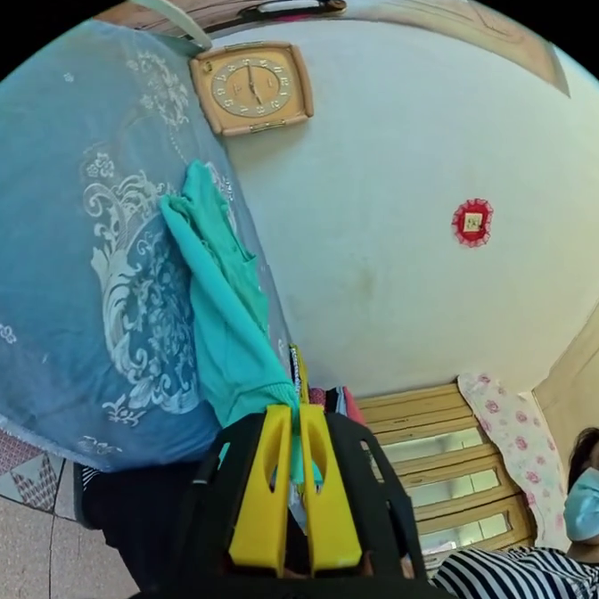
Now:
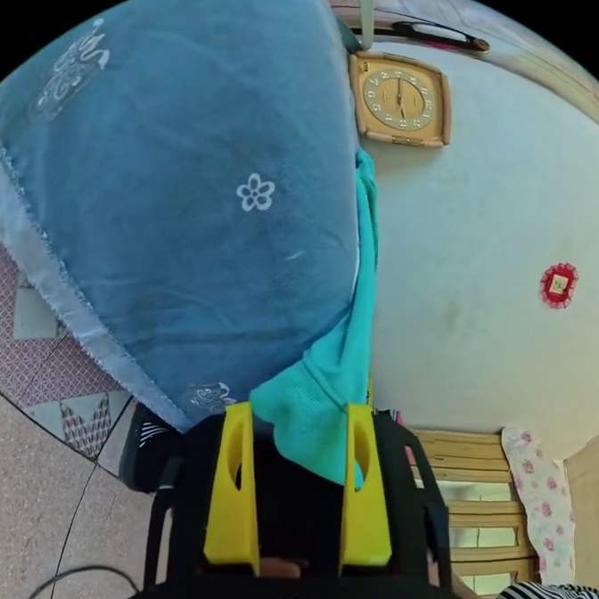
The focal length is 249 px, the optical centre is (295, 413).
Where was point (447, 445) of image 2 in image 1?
[405, 405]
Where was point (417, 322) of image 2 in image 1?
[334, 297]
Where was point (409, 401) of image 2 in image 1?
[353, 374]
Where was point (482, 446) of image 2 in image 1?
[441, 397]
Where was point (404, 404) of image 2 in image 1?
[349, 378]
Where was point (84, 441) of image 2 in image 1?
[38, 498]
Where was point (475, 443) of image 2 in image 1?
[433, 396]
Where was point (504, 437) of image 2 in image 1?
[461, 384]
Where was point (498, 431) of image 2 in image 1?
[454, 380]
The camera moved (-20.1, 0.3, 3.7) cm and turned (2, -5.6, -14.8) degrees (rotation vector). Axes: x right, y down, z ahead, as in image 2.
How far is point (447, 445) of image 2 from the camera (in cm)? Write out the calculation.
In image 1: (405, 405)
Lens distortion: too large to triangulate
Estimated depth: about 205.0 cm
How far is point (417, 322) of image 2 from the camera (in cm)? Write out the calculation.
In image 1: (334, 297)
Lens distortion: too large to triangulate
Estimated depth: about 133.1 cm
